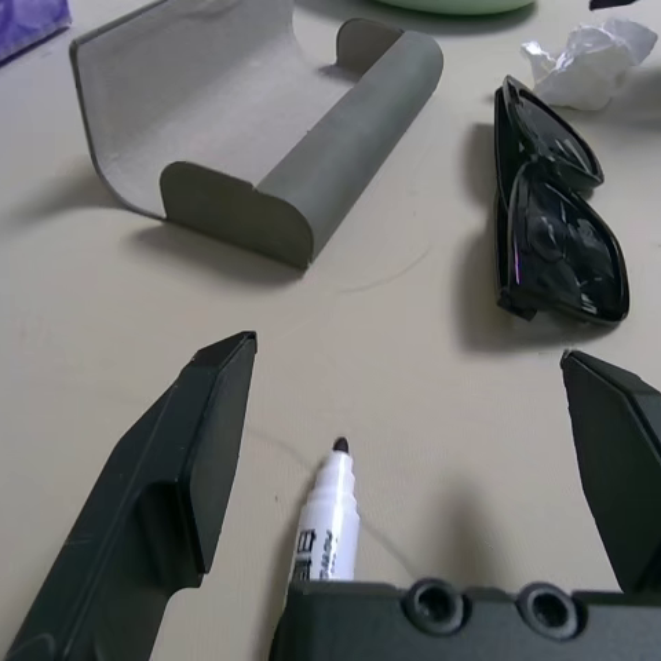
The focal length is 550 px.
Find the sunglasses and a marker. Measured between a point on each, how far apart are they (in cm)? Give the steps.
Sunglasses: at (555, 234), depth ≈ 18.9 cm
Marker: at (327, 512), depth ≈ 12.8 cm
Offset in the image plane ≈ 10.7 cm
Depth offset = 18.9 − 12.8 = 6.1 cm
Total distance = √(offset in the image plane² + depth offset²) = √(10.7² + 6.1²) = 12.3 cm
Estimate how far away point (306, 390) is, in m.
0.163
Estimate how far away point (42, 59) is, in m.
0.270
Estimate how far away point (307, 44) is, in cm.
30.8
